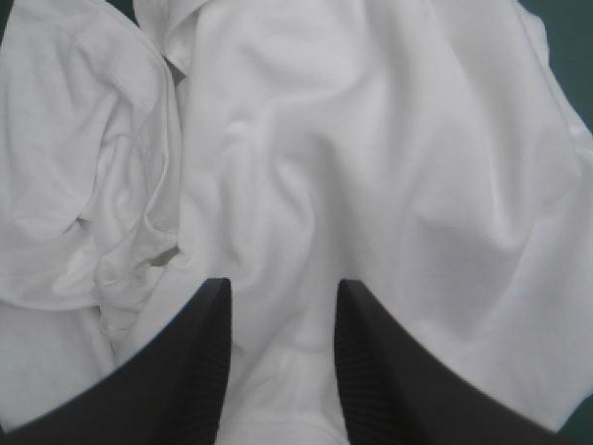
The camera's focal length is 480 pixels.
end effector tip to the T-shirt at (358,150) distance (mm): 95
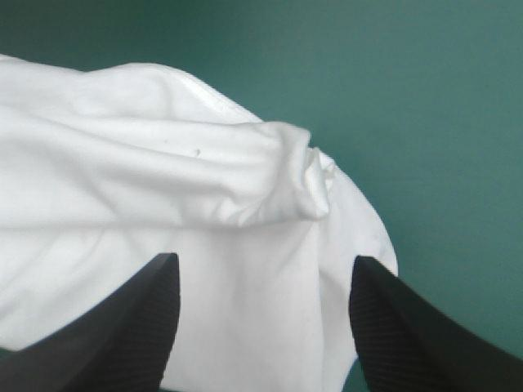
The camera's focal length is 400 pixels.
end effector tip to the cloth at (164,188) distance (mm): 81
